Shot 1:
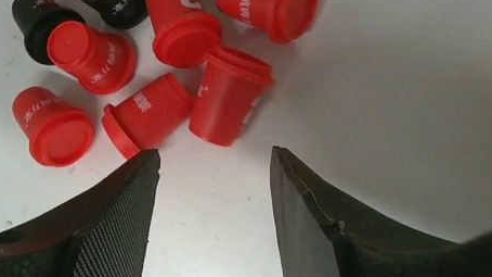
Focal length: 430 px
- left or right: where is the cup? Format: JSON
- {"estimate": "left"}
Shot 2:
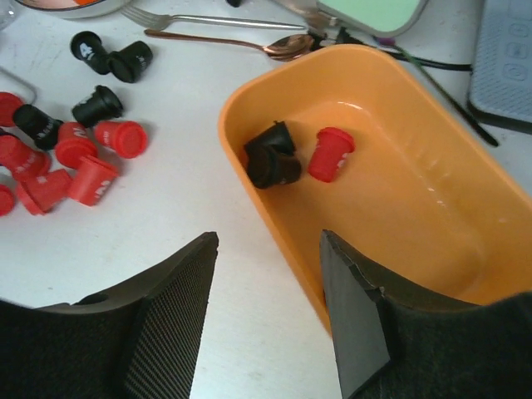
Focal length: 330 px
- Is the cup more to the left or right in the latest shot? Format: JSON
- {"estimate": "left"}
